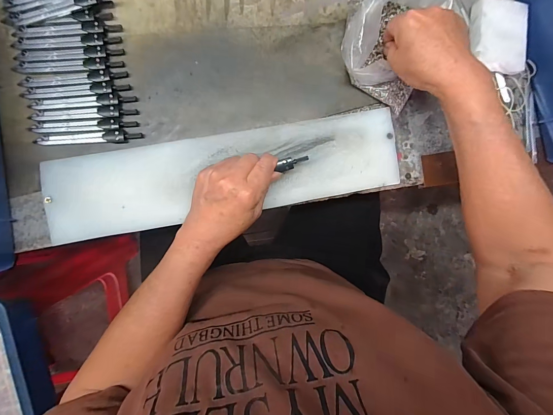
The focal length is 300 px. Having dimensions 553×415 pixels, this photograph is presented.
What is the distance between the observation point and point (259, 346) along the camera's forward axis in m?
0.254

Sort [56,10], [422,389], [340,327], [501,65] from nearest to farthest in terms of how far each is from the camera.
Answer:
[422,389], [340,327], [56,10], [501,65]

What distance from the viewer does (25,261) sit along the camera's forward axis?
669mm

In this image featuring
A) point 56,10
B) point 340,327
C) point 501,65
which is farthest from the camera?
point 501,65

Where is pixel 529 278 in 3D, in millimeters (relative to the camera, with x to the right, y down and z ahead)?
(211, 59, 250)

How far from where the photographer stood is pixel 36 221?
1.095ft

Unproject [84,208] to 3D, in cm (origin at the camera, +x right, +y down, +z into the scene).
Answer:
(-21.1, 0.1, 33.1)

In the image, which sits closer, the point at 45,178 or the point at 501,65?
the point at 45,178

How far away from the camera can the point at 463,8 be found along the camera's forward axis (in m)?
0.375

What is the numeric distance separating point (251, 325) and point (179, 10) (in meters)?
0.357

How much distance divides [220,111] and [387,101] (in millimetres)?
199

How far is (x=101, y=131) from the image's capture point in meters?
0.334

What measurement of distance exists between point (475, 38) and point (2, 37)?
0.539 m

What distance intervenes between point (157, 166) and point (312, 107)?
194 millimetres

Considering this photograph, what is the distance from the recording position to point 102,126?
0.334 metres

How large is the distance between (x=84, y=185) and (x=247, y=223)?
188mm

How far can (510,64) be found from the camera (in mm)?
361

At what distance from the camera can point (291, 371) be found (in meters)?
0.233

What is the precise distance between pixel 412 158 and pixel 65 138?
1.331 feet

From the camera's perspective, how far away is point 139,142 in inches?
13.53

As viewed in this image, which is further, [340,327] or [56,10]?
[56,10]

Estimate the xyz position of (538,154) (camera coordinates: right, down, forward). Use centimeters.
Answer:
(33.0, -6.6, 37.8)

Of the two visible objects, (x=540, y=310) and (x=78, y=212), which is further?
(x=78, y=212)
